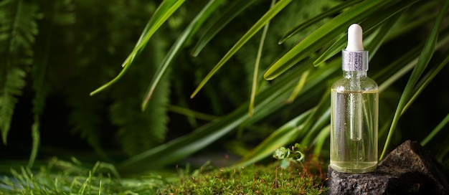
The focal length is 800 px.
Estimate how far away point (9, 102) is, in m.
0.753
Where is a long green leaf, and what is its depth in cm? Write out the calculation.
Location: (224, 124)
Edge pixels: (123, 171), (338, 66)
Span in pixels = √((338 − 123)² + (171 − 66)²) = 239 px
Real span ≈ 22.1 cm
Depth = focal length × real span / span in pixels = 800 × 22.1 / 239 = 74.0 cm
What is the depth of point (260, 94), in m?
0.692
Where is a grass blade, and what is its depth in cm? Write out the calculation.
Location: (276, 140)
Edge pixels: (239, 165), (313, 109)
Span in pixels = √((313 − 239)² + (165 − 109)²) = 93 px
Real span ≈ 7.9 cm
Depth = focal length × real span / span in pixels = 800 × 7.9 / 93 = 68.0 cm
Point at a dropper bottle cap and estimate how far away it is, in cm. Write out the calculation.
Location: (354, 51)
Edge pixels: (354, 70), (355, 24)
Span in pixels = √((355 − 354)² + (70 − 24)²) = 46 px
Real span ≈ 3.1 cm
Depth = focal length × real span / span in pixels = 800 × 3.1 / 46 = 53.9 cm
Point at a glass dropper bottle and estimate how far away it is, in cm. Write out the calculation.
Location: (353, 111)
Edge pixels: (353, 173), (355, 24)
Span in pixels = √((355 − 353)² + (173 − 24)²) = 149 px
Real span ≈ 10.3 cm
Depth = focal length × real span / span in pixels = 800 × 10.3 / 149 = 55.3 cm
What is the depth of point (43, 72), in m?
0.812
